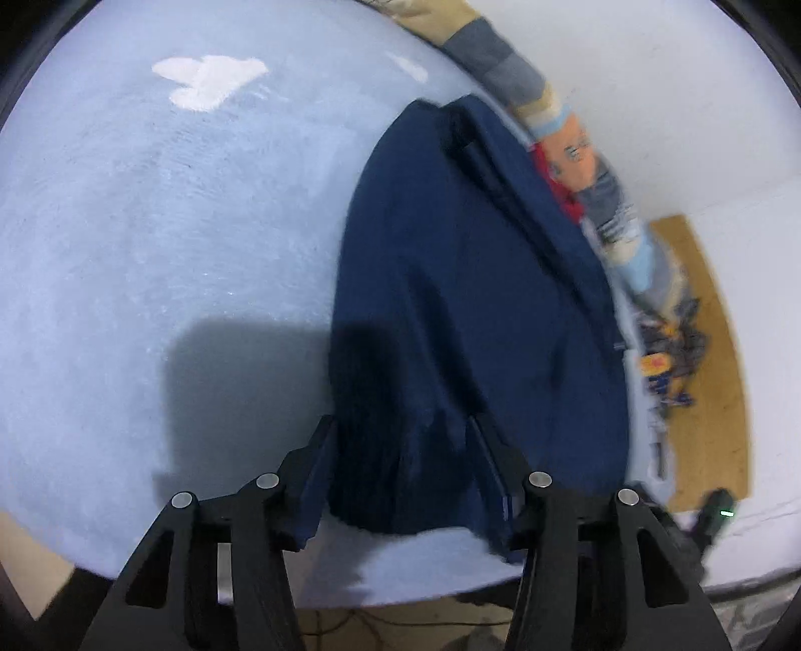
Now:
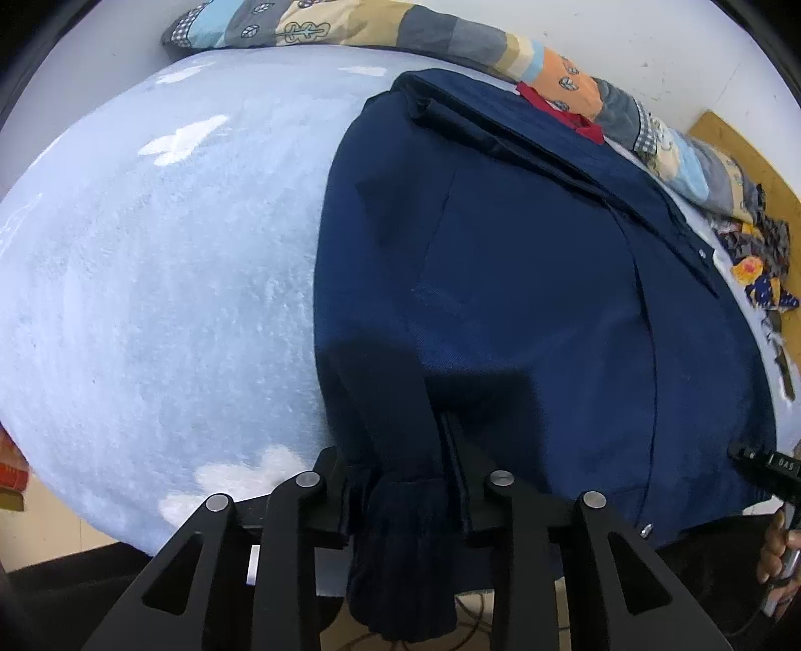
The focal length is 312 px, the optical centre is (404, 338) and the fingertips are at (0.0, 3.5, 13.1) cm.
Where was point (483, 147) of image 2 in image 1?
[490, 195]
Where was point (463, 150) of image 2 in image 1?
[474, 190]
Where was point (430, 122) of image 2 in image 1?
[458, 157]
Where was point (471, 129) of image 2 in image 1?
[489, 179]
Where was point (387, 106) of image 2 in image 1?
[425, 121]
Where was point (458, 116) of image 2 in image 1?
[485, 165]
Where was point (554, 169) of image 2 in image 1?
[534, 233]
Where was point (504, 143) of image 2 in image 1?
[508, 199]
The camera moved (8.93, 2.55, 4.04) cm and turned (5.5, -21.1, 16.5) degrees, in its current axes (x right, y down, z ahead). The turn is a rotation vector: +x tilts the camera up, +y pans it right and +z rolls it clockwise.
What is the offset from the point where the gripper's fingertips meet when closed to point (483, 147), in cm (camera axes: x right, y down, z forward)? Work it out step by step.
Match in image 1: (490, 195)
Lens distortion: too large to triangulate
Depth ≈ 23.0 cm
Right of the camera ≈ 6.9 cm
Down from the camera ≈ -16.7 cm
From the fingertips = (right, down, depth) - fingertips = (6.9, -16.7, 23.0) - (0.0, 3.5, 13.1) = (6.9, -20.2, 9.9) cm
Between the fingers? no
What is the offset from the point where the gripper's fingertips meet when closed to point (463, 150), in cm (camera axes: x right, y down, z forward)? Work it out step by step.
Match in image 1: (474, 190)
Lens distortion: noticeable, but triangulation still works here
Without the rotation = (474, 190) rotated by (-5.5, 21.1, -16.5) degrees = (555, 176)
Parallax in x = 555 - 463 = 92 px
Pixels from centre = 555 - 404 = 151 px
Depth = (focal length · move right - pixels from centre · move ahead) / parallax = (312 · 8.93 - 151 · 4.04) / 92 = (2786.16 - 610.04) / 92 = 2176.12 / 92 = 23.7 cm
Right of the camera ≈ 5.2 cm
Down from the camera ≈ -16.6 cm
From the fingertips = (right, down, depth) - fingertips = (5.2, -16.6, 23.7) - (0.0, 3.5, 13.1) = (5.2, -20.1, 10.6) cm
Between the fingers? no
